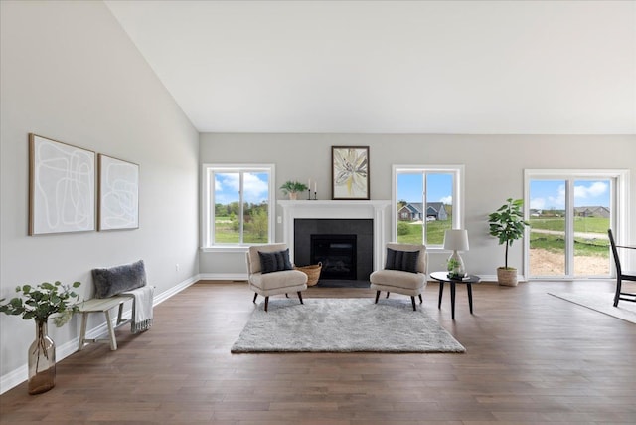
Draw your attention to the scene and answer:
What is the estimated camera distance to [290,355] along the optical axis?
2.83 metres

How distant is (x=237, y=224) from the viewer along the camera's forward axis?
241 inches

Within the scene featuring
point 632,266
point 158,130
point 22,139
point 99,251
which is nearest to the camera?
point 22,139

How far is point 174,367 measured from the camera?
2625 millimetres

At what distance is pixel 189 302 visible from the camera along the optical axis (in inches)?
177

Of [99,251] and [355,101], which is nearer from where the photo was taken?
[99,251]

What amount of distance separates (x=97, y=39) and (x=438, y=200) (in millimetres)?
5733

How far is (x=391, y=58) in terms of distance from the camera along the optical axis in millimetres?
4145

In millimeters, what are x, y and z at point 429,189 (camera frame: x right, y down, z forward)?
(2210, -452, 6051)

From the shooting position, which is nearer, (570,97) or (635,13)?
(635,13)

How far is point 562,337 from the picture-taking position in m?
3.24

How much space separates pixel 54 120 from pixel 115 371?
2.24 metres

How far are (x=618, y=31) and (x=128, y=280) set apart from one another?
6.44 meters

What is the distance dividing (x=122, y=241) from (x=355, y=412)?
10.5 ft

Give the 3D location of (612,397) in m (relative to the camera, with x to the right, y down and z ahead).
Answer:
(2.14, 1.34, 2.22)

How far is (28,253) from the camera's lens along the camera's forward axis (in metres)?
2.47

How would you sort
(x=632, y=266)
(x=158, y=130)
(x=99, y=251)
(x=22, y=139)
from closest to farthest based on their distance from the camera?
(x=22, y=139)
(x=99, y=251)
(x=158, y=130)
(x=632, y=266)

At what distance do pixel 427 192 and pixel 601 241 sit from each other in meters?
3.50

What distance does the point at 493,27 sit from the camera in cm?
364

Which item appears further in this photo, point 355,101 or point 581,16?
point 355,101

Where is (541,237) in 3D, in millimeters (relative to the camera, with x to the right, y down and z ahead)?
(4359, 485, 5980)

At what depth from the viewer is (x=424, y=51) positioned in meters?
4.02

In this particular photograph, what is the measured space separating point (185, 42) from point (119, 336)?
3.59m
